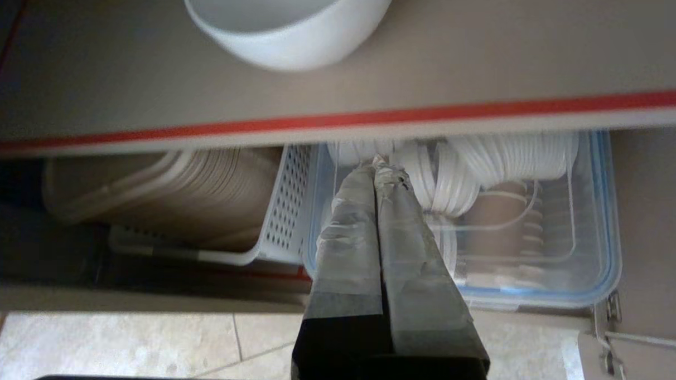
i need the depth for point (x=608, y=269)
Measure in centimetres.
30.4cm

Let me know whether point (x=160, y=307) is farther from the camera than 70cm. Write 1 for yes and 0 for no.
0

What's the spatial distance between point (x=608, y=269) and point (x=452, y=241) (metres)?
0.137m

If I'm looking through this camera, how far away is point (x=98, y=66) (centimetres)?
29.5cm

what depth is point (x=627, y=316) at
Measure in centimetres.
35.1cm

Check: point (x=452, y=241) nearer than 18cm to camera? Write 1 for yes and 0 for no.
0

